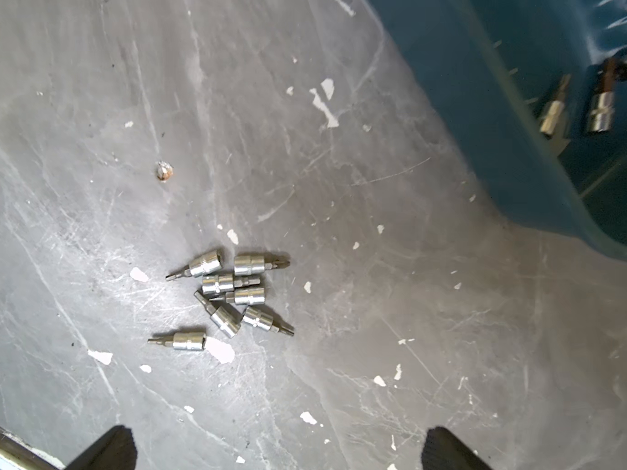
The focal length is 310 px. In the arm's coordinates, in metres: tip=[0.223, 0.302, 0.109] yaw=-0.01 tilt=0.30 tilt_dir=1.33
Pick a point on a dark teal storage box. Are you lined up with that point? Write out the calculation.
Dark teal storage box: at (616, 193)
Going straight down, the gripper lands at: (263, 325)
Offset right in the image ~ 0.195 m
Offset up in the image ~ 0.076 m
Image right, in the arm's axes = (cos(yaw), sin(yaw)) = (cos(-0.01), sin(-0.01)) = (1.000, -0.010)
Image up, in the arm's axes = (-sin(yaw), cos(yaw)) = (0.010, 1.000)
Move = offset right * image right + offset up * image up = 0.195 * (1.000, -0.010) + 0.076 * (0.010, 1.000) = (0.196, 0.074) m
Goal = tip + move = (0.223, 0.302) + (0.196, 0.074) = (0.419, 0.376) m
Length of the move = sqrt(0.196**2 + 0.074**2) = 0.210 m
Lined up (within 0.02 m)? 0.210 >= 0.02, so no
